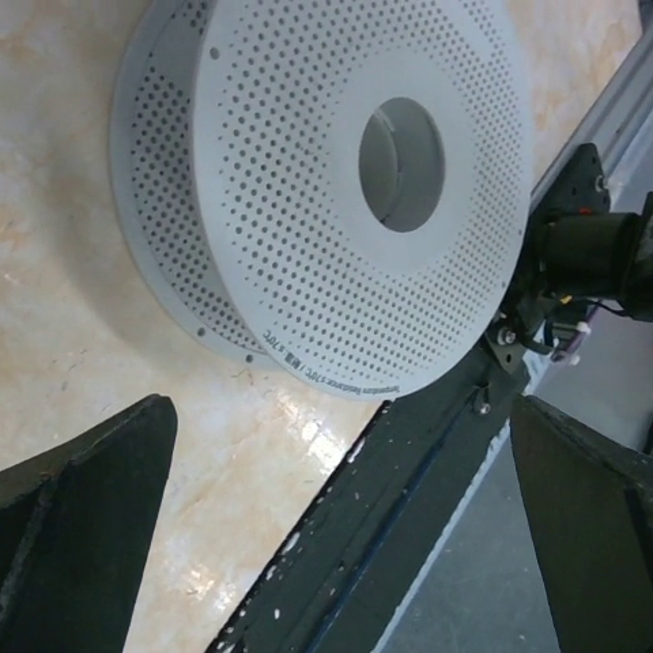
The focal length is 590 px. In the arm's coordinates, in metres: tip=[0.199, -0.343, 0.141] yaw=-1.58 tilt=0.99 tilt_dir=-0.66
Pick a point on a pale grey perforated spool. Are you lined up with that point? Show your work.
Pale grey perforated spool: pixel (365, 298)
Where the gripper would land, going straight down: (129, 340)
Error right in the image: about 0.069 m
Error up in the image: about 0.018 m
Image right, in the arm's axes = (cos(yaw), sin(yaw)) = (cos(-1.58), sin(-1.58)) = (-0.009, -1.000)
Image up, in the arm's axes = (-sin(yaw), cos(yaw)) = (1.000, -0.009)
Move = error right * image right + error up * image up = 0.069 * (-0.009, -1.000) + 0.018 * (1.000, -0.009) = (0.017, -0.069) m
New position = tip + move = (0.199, -0.343) + (0.017, -0.069) = (0.216, -0.412) m
Length of the move = sqrt(0.017^2 + (-0.069)^2) = 0.071 m
Lined up (within 0.02 m)? 0.071 >= 0.02, so no
